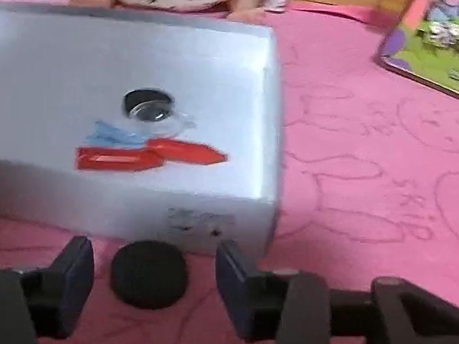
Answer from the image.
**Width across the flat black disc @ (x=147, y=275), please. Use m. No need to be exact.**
0.03 m

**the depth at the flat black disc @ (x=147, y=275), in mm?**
191 mm

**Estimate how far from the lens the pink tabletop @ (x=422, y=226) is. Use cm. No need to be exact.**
23 cm

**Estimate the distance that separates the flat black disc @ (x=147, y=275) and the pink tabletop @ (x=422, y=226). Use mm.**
152 mm

